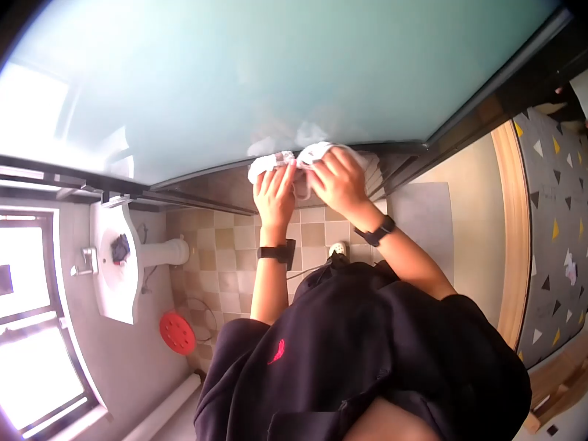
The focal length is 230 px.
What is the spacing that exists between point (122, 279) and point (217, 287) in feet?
2.261

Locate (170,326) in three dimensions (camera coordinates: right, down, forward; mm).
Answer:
(-823, 678, 1204)

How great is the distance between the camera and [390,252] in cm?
36.3

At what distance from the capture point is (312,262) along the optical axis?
4.358ft

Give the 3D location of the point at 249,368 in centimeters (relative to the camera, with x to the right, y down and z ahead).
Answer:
(-5.0, 15.7, 20.2)

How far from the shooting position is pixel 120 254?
2.793 ft

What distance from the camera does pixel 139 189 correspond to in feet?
1.486

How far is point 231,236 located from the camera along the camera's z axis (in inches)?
57.14

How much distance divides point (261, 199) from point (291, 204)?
5.7cm

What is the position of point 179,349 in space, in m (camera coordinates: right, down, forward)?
(-0.785, 0.849, 1.197)

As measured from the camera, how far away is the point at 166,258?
1.311 metres

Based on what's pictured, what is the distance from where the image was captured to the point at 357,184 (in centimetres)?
36.8

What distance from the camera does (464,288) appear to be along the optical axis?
1171 mm

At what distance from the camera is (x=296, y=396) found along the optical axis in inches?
5.95

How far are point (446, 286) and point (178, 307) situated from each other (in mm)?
1739
